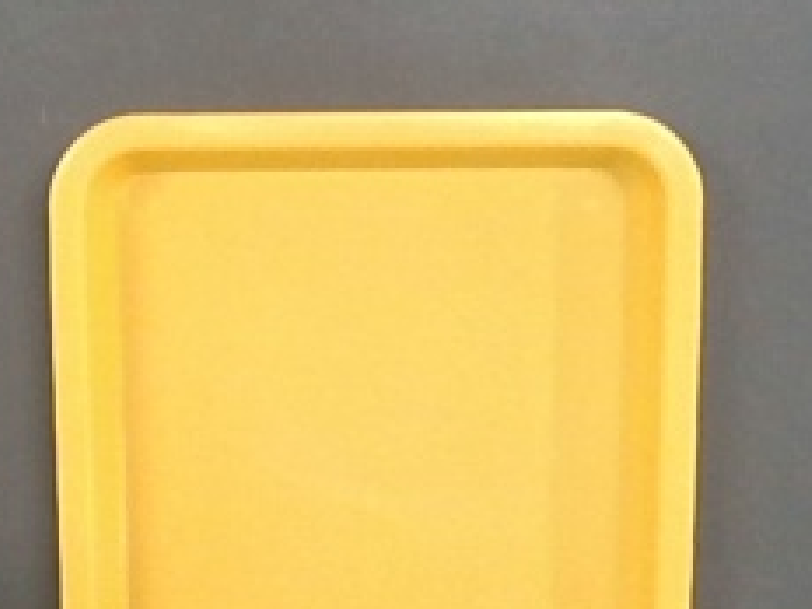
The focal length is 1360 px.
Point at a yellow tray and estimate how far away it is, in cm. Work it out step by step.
Pixel: (379, 355)
Endpoints: (61, 500), (691, 500)
Span in the image = 691 - 61 = 630 px
Actual span ≈ 26.2 cm
Depth = focal length × actual span / span in the image = 1360 × 26.2 / 630 = 56.6 cm
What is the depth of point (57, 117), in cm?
57.9
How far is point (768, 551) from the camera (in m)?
0.589
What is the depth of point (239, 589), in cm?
59.8
